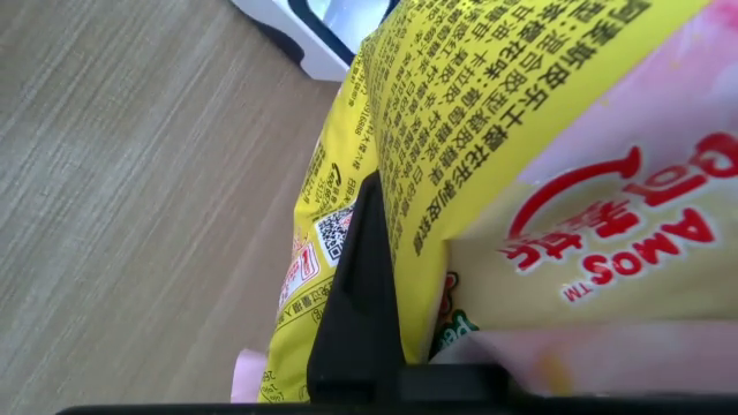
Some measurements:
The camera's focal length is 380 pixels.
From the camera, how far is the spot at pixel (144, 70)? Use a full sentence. The camera depth at the spot at pixel (144, 70) is 23.5 centimeters.
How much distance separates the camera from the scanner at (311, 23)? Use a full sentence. The estimated depth of the scanner at (311, 23) from the camera is 27.4 centimeters.
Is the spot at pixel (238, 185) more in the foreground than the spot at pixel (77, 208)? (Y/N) N
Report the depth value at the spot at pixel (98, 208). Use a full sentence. The image puts the spot at pixel (98, 208) at a depth of 24.0 centimeters.
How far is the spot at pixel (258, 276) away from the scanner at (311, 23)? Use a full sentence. Taking depth into account, the spot at pixel (258, 276) and the scanner at (311, 23) are 23.2 centimeters apart.
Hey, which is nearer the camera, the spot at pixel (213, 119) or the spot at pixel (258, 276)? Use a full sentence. Of the spot at pixel (258, 276) and the spot at pixel (213, 119), the one nearer the lens is the spot at pixel (213, 119).
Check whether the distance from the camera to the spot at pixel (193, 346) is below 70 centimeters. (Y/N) Y
